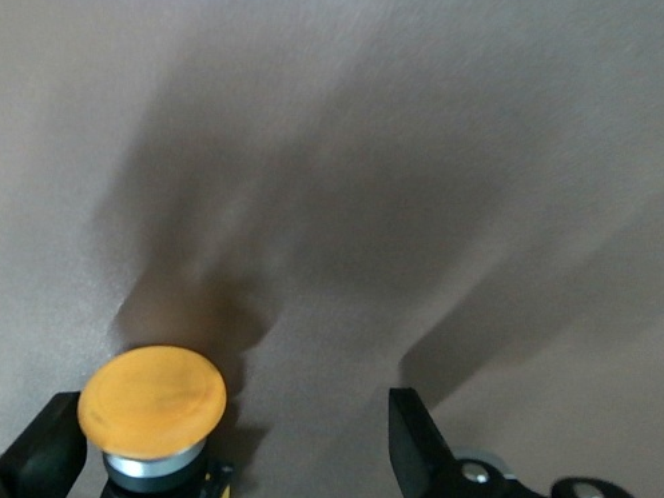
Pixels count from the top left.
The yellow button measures 38 mm across.
